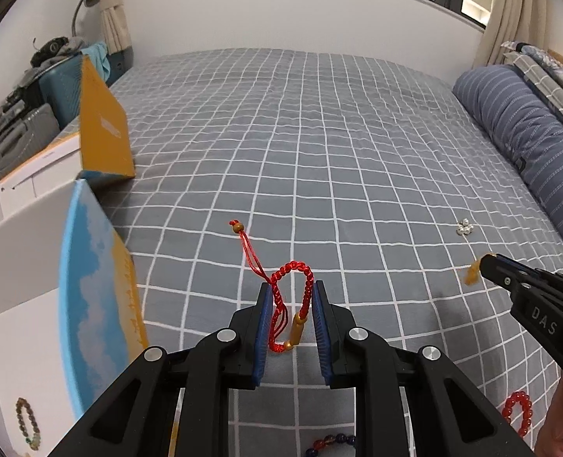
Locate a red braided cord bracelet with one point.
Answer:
[289, 309]

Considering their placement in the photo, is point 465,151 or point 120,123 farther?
point 465,151

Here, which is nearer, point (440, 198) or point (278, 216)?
point (278, 216)

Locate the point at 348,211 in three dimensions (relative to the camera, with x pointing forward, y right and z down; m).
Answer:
(0.297, 0.085, -0.022)

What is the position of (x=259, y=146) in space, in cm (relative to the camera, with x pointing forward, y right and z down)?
(39.5, -3.8, -14.0)

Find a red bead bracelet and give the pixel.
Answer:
(519,412)

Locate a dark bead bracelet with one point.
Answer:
(28, 422)

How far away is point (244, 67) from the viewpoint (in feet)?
2.287

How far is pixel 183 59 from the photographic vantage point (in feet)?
2.483

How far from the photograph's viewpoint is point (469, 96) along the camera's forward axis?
0.599 meters

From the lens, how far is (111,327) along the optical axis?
0.127 metres

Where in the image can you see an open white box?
(23, 329)

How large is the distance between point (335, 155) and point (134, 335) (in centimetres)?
37.8

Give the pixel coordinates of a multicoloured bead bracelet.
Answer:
(328, 451)

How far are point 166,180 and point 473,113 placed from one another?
1020mm

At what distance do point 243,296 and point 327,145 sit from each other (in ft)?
1.022

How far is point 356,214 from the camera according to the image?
295mm

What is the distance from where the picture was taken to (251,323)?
0.085 metres

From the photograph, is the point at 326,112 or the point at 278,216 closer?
the point at 278,216

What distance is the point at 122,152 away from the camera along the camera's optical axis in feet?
0.923

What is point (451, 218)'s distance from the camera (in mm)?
298

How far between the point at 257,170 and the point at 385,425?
0.340 m

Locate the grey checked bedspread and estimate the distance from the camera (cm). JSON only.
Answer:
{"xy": [332, 153], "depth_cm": 39.3}
